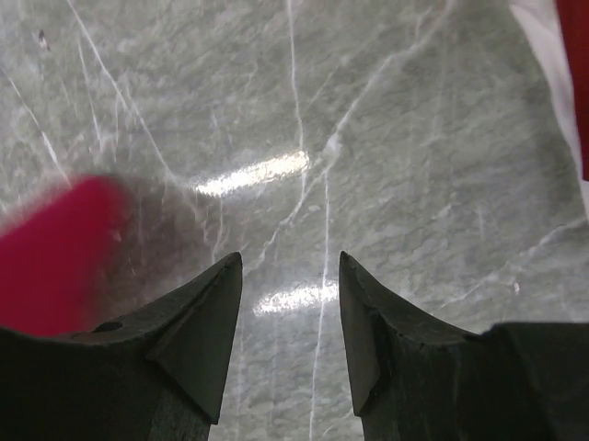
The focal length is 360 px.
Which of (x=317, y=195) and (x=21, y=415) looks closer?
(x=21, y=415)

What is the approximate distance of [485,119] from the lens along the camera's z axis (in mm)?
270

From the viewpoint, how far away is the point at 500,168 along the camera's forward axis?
0.898 ft

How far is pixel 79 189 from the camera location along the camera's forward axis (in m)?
0.34

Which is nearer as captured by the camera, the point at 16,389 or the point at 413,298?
the point at 16,389

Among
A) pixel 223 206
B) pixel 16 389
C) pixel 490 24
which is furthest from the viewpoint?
pixel 223 206

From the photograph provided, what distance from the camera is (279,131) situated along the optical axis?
30.5 centimetres

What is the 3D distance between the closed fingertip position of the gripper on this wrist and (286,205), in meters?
0.17

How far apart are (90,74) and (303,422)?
1.279 ft

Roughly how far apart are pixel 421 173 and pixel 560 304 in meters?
0.15

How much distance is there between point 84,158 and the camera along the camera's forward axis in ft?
1.16

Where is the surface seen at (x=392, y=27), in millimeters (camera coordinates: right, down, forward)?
(69, -145, 271)

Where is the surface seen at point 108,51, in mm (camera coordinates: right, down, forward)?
(-176, -152, 325)

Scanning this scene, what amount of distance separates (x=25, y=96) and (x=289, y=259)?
30.7 centimetres

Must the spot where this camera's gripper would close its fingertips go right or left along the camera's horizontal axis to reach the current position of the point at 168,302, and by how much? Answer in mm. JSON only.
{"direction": "left", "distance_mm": 29}

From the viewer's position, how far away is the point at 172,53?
1.025 feet

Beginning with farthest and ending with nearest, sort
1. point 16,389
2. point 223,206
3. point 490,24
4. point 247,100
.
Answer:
point 223,206, point 247,100, point 490,24, point 16,389

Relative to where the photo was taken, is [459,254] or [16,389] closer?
[16,389]

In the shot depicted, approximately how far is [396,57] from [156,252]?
0.908 ft

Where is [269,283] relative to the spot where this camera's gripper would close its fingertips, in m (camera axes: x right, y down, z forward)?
(-0.025, 0.041, 0.184)

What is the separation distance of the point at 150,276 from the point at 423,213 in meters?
0.27

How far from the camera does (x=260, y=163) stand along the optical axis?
0.31 metres

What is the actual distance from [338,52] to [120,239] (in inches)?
10.66

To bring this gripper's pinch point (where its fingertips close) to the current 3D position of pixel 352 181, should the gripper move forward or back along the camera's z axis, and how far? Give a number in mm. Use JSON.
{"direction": "forward", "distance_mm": 150}

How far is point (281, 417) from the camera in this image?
0.36m

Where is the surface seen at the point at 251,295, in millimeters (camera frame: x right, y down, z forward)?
(-47, 72, 340)

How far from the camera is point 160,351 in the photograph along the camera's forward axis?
0.07 m
